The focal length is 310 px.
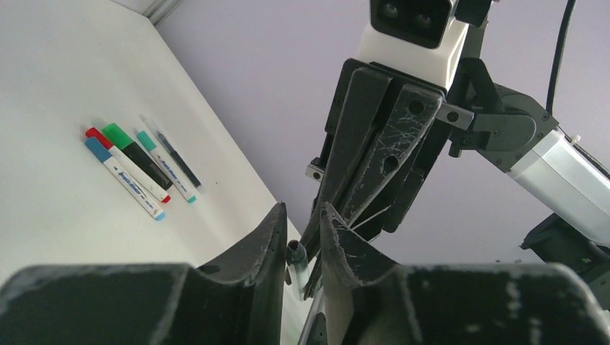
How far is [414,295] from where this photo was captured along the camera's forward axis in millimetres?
33

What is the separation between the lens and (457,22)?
160mm

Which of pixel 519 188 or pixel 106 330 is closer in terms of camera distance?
pixel 106 330

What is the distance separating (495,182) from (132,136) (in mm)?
692

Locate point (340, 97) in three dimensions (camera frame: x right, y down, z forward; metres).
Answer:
(0.020, -0.046, 0.186)

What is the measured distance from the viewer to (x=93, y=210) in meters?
0.309

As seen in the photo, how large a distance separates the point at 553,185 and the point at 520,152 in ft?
0.196

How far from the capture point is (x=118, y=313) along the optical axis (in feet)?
0.103

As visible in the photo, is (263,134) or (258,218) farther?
(263,134)

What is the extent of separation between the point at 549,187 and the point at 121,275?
0.359m

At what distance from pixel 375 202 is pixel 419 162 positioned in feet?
0.126

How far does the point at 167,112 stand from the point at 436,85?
48.0 cm

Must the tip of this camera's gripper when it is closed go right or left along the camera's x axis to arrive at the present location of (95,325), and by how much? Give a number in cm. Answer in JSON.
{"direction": "left", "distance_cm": 2.0}

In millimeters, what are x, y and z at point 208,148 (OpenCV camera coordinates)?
(-184, -48, 582)

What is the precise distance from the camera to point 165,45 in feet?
2.246

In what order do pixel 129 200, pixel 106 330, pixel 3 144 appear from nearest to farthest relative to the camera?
pixel 106 330, pixel 3 144, pixel 129 200

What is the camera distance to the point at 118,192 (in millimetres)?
348

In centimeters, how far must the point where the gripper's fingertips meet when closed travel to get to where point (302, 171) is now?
58.6

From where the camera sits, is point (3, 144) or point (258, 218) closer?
point (3, 144)

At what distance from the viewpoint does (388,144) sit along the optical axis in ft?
0.543

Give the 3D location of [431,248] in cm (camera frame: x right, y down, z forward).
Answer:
(28.8, 17.1, 70.7)

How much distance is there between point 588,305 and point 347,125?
0.478ft

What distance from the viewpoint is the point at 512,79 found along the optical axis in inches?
24.70

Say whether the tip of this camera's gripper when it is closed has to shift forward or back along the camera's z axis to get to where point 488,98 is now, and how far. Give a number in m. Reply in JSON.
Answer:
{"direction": "forward", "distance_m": 0.088}

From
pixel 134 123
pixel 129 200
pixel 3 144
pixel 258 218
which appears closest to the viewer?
pixel 3 144

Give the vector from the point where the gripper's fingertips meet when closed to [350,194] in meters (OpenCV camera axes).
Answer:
(0.026, -0.007, 0.019)

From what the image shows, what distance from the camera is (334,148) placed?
6.85 inches
